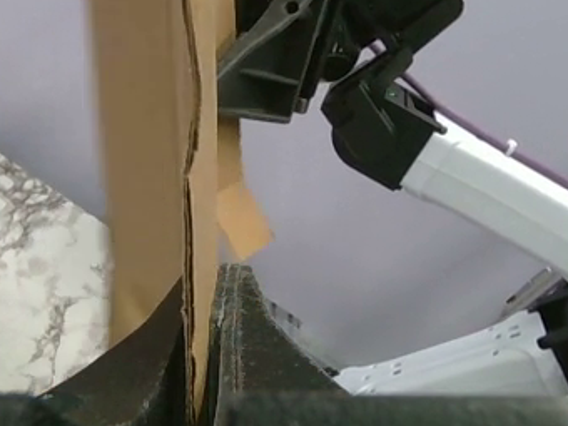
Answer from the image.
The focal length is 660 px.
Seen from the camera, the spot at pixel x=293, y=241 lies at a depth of 0.876 m.
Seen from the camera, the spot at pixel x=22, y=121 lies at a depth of 0.805 m.
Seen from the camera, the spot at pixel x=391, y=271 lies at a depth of 0.893 m.
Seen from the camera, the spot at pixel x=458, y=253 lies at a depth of 0.873 m.
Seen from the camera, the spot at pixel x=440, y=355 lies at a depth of 0.581 m.
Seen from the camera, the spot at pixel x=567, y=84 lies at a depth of 0.741 m.
